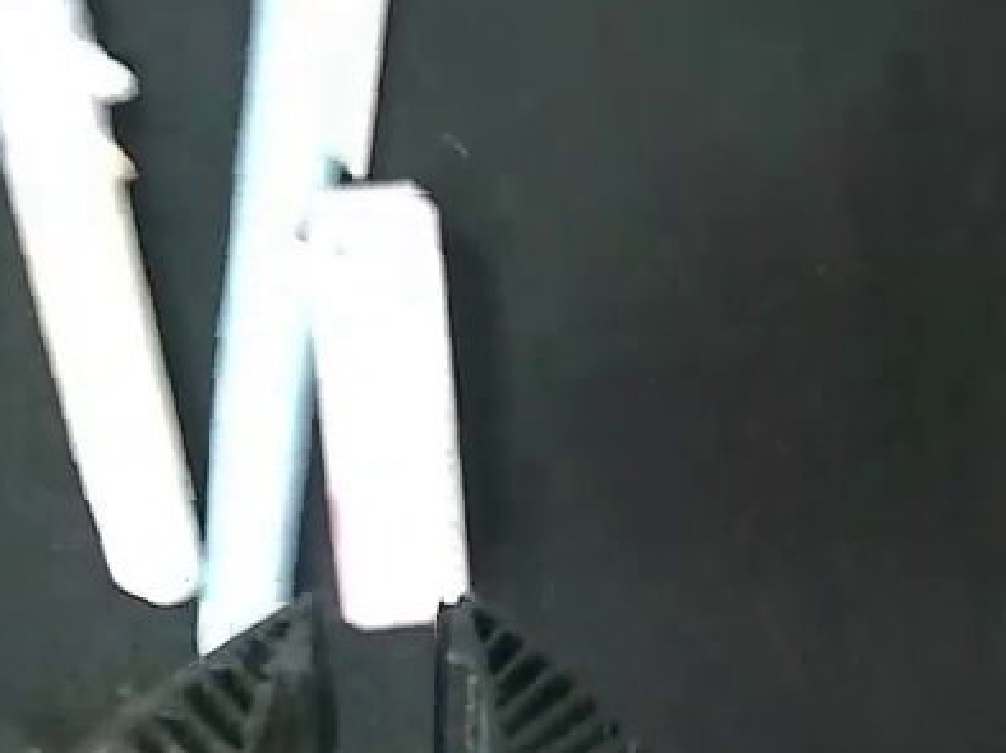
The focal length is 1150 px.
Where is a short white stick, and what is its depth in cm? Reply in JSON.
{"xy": [389, 396], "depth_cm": 15.5}
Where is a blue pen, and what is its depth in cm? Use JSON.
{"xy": [284, 220], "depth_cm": 16.3}
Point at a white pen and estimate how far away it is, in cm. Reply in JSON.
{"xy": [75, 271], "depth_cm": 16.5}
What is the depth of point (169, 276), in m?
0.172
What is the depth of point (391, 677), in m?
0.173
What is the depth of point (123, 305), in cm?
16.5
